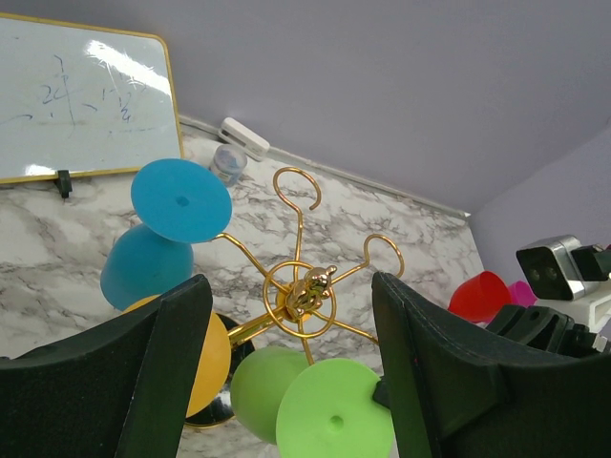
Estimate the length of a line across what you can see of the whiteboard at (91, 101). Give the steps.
Actual span: about 21.0 cm
Edges: (91, 28), (91, 174)
Apparent span = 174 - 28 = 146 px
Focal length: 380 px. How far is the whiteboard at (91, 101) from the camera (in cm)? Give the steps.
Depth = focal length * actual span / apparent span = 380 * 21.0 / 146 = 54.7 cm
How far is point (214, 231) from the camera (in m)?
0.277
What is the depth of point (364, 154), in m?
0.868
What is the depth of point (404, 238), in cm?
89.5
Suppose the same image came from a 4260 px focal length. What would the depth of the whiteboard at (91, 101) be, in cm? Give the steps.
Depth = focal length * actual span / apparent span = 4260 * 21.0 / 146 = 612.7 cm
